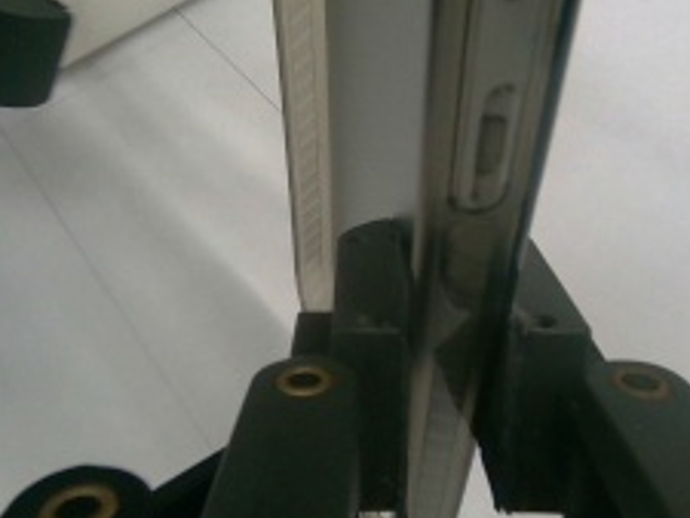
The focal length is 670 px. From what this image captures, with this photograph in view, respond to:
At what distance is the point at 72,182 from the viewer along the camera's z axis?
0.858ft

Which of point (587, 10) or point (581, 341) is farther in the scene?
point (587, 10)

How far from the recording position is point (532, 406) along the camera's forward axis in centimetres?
7.6

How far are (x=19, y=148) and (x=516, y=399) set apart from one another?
257 millimetres

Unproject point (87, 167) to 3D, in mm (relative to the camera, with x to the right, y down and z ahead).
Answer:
(-101, -36, 265)

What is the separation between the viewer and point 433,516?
103 mm

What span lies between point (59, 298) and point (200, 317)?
0.05 m

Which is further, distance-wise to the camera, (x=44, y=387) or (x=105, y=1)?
(x=105, y=1)

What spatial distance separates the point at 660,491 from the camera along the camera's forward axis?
5.5 centimetres

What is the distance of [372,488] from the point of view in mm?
79

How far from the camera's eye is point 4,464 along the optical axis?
0.681 ft

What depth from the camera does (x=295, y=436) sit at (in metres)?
0.06

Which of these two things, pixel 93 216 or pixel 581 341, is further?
pixel 93 216

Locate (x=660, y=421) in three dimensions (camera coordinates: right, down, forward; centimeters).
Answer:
(3.1, 1.6, 6.5)

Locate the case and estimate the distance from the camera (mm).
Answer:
[452, 62], 56 mm

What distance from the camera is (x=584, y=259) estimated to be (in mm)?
217

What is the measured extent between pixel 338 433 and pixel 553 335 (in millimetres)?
28
